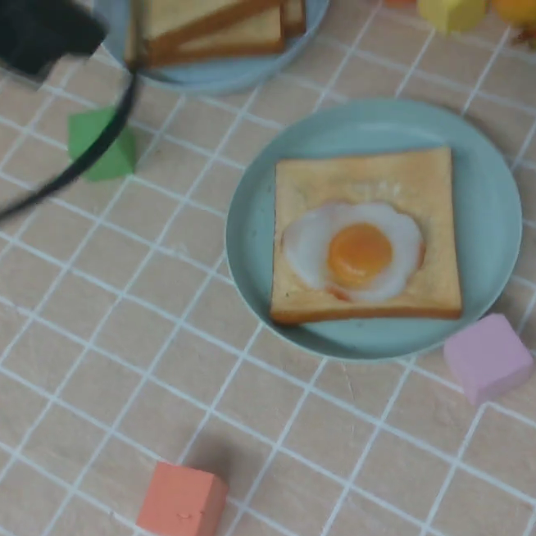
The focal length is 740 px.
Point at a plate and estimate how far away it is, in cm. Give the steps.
Position in the image: (378, 125)
Edges: (232, 275), (515, 186)
Size in the image = sqrt((515 - 232)^2 + (275 - 186)^2) = 297 px
Actual size ≈ 18.7 cm
Distance = focal length * actual size / size in the image = 740 * 18.7 / 297 = 46.6 cm
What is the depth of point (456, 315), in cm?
44.4
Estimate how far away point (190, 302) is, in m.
0.490
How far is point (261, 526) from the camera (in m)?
0.426
